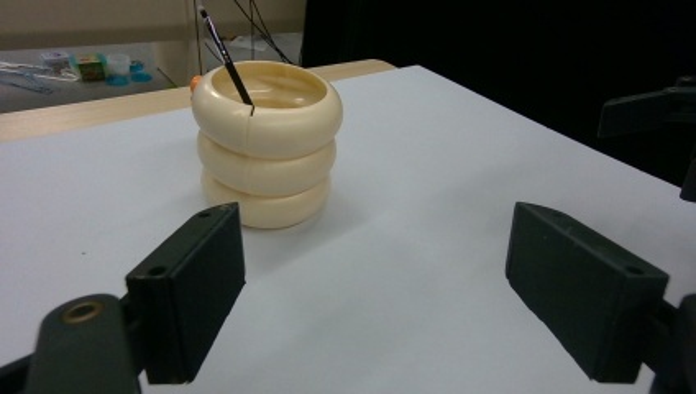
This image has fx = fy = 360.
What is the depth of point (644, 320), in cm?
6.5
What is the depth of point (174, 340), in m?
0.07
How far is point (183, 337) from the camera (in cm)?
6.7
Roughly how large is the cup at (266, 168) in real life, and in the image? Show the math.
Physical span ≈ 12.9 cm
Edge pixels: (266, 61), (266, 229)
Span in the image = 229 − 61 = 168 px
